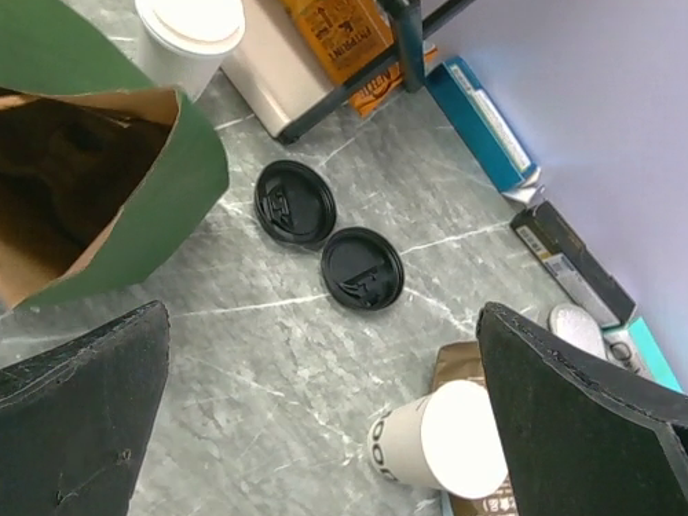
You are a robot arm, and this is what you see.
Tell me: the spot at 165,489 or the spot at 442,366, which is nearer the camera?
the spot at 165,489
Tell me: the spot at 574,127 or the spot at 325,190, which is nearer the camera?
the spot at 325,190
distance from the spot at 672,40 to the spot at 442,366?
~16.0 in
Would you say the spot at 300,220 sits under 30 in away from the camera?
yes
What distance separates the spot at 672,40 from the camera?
~21.3 in
